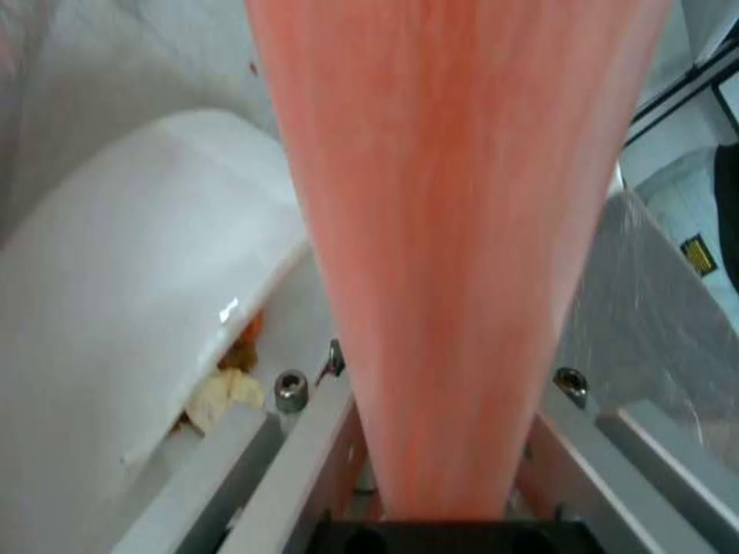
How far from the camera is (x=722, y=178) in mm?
627

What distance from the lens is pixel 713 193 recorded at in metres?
0.628

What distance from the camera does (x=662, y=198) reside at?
0.693 m

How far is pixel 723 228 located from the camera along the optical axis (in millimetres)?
598

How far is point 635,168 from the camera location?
2.213 metres
